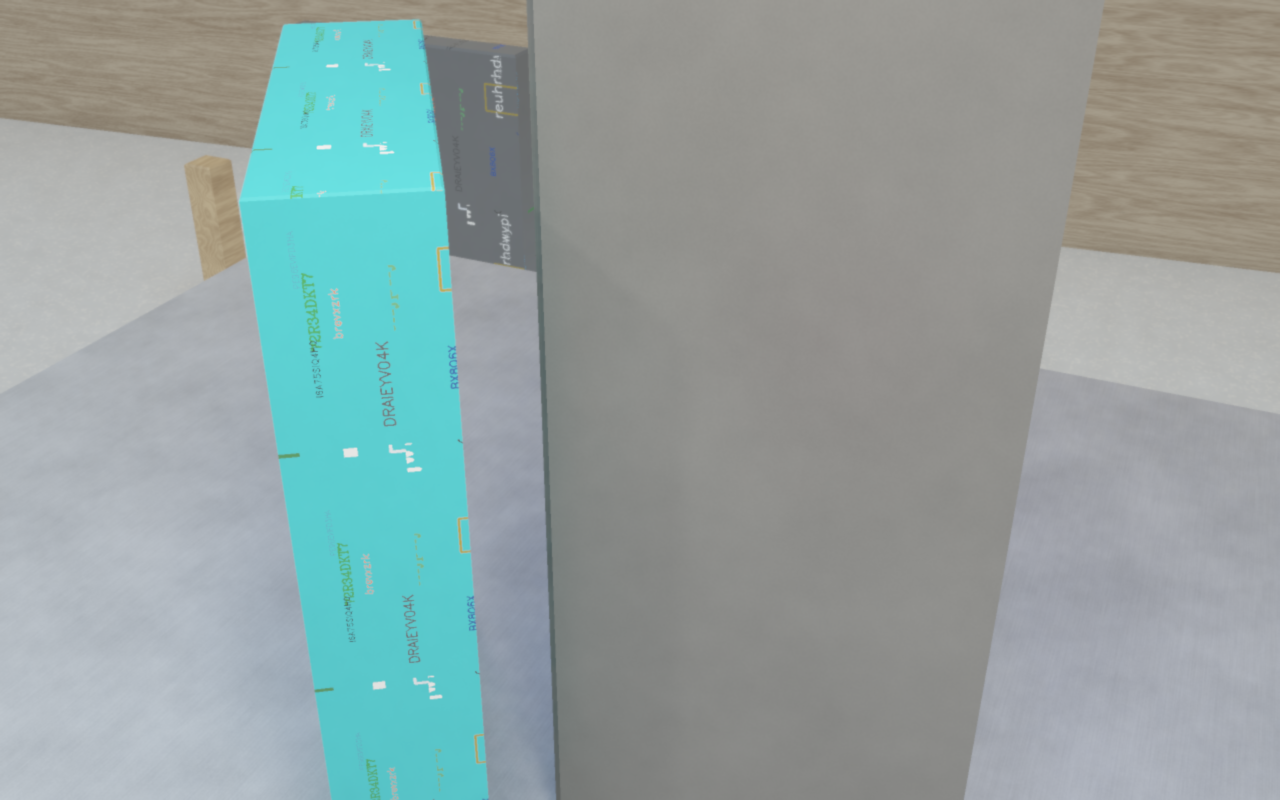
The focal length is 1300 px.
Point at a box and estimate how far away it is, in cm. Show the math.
Location: (368, 405)
Edge pixels: (273, 420), (459, 406)
Apparent size = sqrt((459 - 273)**2 + (420 - 406)**2) = 187 px
Physical size ~ 5.4 cm
Depth = focal length * physical size / apparent size = 1300 * 5.4 / 187 = 37.5 cm
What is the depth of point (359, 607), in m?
0.42
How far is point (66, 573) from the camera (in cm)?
68.8
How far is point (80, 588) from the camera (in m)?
0.68
